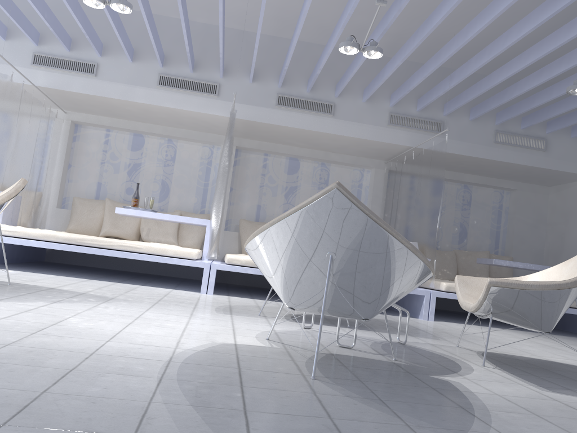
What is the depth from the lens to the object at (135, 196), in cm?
571.3
